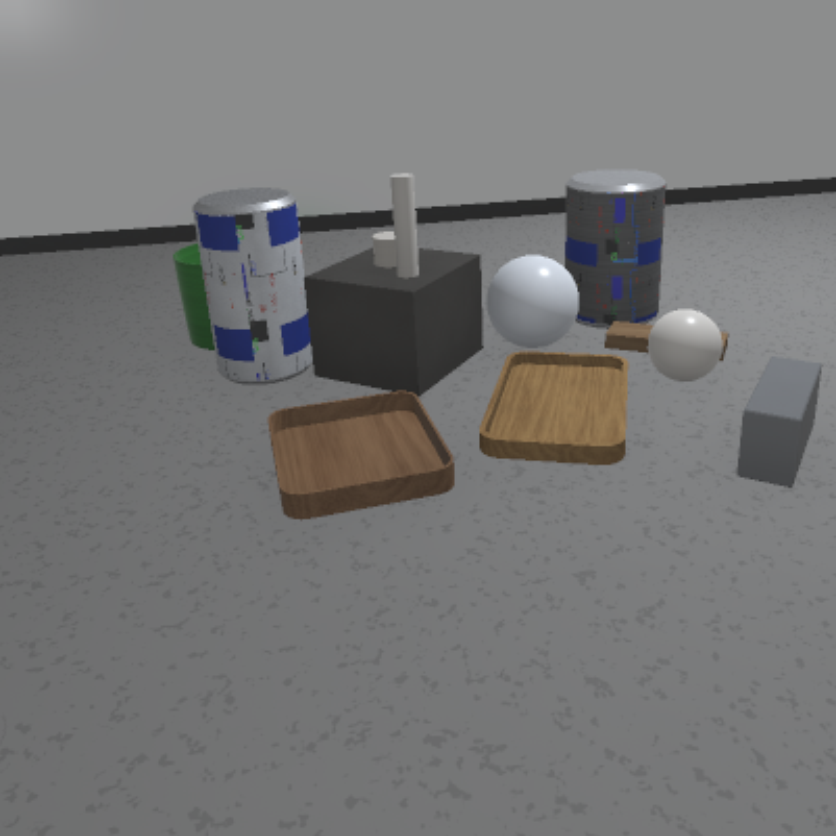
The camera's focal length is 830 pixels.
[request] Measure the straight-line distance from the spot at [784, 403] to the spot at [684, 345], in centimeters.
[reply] 10.3
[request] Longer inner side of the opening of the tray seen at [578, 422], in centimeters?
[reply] 12.3
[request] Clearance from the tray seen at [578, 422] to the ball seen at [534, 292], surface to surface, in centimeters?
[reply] 1.3
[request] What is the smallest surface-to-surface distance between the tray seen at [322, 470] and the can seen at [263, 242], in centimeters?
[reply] 6.9
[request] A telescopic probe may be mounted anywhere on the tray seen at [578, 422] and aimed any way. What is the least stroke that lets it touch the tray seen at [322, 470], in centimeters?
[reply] 2.3
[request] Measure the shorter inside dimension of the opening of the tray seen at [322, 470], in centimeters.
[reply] 8.6
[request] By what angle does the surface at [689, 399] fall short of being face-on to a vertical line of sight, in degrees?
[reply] 0
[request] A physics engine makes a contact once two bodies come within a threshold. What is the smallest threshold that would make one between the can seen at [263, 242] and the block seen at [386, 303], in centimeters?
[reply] 0.7
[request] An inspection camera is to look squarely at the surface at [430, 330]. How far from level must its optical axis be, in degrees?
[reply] 0
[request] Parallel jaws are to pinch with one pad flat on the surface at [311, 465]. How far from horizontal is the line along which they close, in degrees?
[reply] 90
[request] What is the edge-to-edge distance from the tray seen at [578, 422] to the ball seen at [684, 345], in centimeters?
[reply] 1.4
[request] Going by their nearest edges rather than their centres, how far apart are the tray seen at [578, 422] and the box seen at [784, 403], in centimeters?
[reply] 5.9
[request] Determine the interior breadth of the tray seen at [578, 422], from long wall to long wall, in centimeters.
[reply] 7.4
